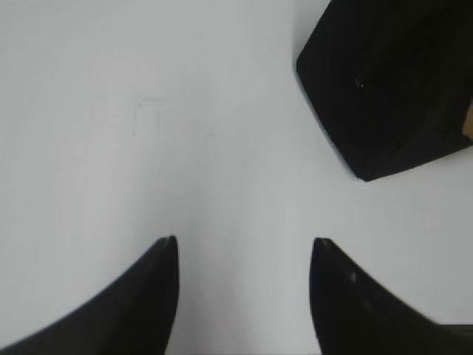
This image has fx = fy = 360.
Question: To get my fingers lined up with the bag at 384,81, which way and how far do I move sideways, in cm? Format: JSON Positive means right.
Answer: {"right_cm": 9.9}

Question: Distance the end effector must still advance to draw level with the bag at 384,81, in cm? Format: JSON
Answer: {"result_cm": 16.0}

